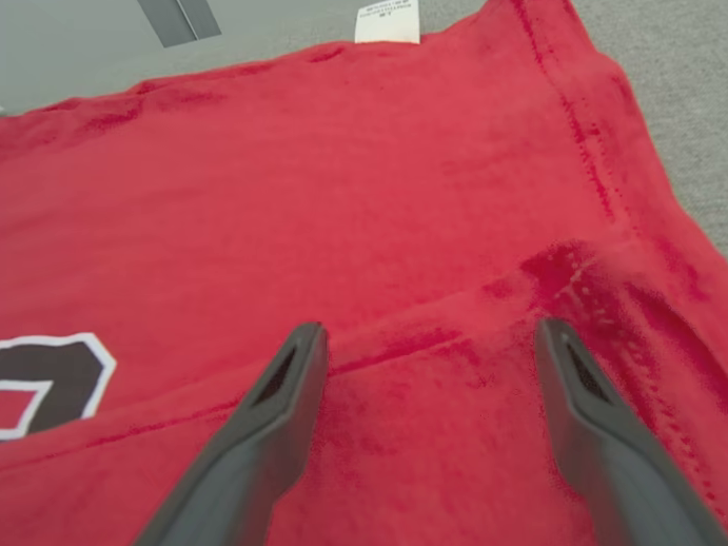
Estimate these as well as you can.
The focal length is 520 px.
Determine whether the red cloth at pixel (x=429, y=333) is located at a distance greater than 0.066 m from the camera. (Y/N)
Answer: Y.
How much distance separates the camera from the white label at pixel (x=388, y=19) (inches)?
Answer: About 8.7 in.
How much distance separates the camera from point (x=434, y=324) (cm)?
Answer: About 11.8 cm.
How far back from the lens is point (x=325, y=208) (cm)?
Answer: About 15.7 cm.
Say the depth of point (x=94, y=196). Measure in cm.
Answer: About 19.4 cm.
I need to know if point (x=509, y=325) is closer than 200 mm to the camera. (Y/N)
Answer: Y.
